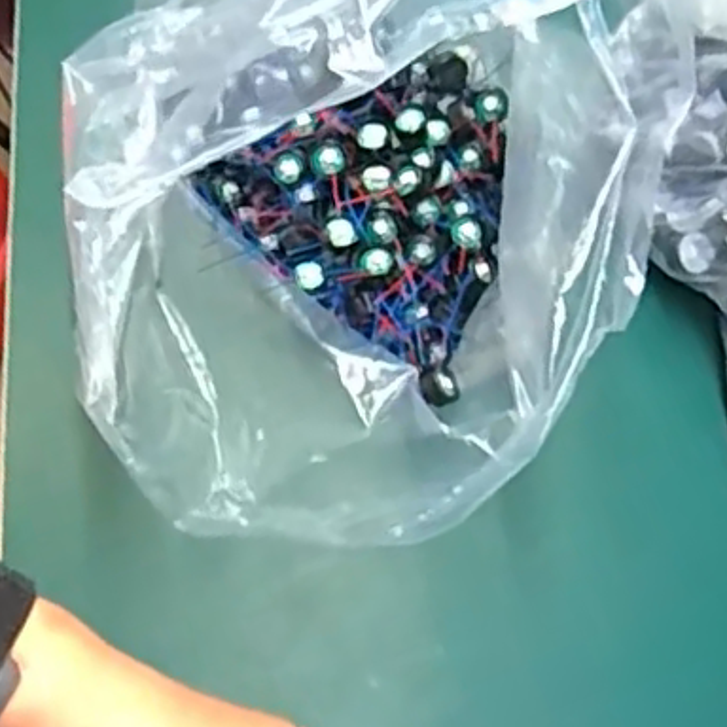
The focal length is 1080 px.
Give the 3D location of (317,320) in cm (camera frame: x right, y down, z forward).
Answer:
(-2.5, -2.3, 56.6)

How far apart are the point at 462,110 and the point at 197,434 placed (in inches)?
8.99

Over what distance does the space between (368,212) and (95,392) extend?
0.177 metres

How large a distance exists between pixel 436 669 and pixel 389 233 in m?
0.221

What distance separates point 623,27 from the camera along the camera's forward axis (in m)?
0.612

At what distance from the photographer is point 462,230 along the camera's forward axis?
0.567m

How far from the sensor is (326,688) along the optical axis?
1.735ft

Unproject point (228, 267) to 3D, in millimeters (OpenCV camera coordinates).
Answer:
(-71, -50, 558)

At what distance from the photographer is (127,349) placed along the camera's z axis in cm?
52.3

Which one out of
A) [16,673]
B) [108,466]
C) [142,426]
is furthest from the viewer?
[108,466]

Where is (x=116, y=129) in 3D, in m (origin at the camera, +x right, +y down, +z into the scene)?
(-0.116, -0.109, 0.494)

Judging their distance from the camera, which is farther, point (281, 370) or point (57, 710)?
point (281, 370)

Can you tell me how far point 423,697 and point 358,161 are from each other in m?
0.275

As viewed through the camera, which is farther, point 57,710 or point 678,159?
point 678,159

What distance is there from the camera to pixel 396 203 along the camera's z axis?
0.567m

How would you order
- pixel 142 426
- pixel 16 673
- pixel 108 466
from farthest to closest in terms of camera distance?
pixel 108 466 > pixel 142 426 > pixel 16 673

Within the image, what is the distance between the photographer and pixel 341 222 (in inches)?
22.33

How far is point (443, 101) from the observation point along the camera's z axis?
0.592 metres

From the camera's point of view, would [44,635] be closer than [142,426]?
Yes

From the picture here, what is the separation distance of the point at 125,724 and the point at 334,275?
287 mm

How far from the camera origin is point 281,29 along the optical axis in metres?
0.438

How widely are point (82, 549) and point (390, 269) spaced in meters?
0.220

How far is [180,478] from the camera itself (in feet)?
1.684
